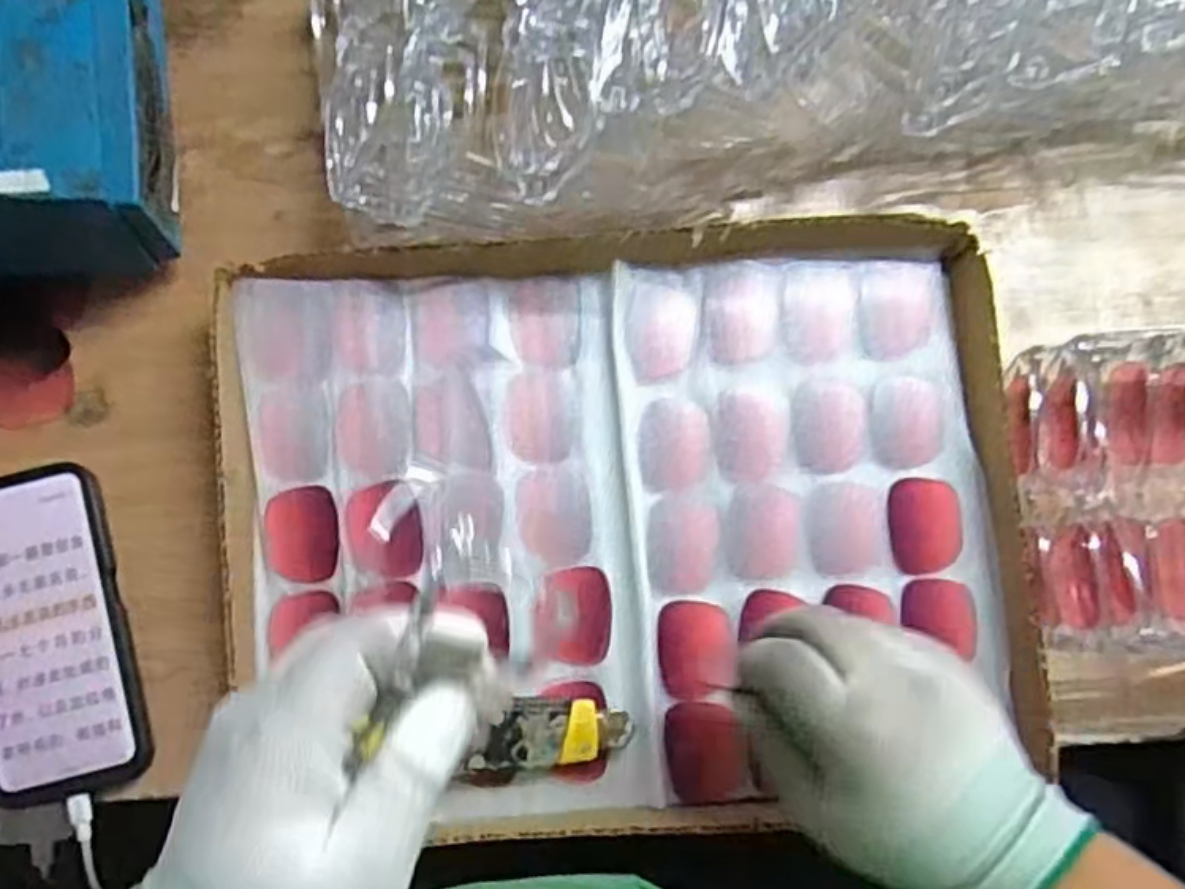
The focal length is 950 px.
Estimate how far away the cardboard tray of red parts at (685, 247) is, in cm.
47.5
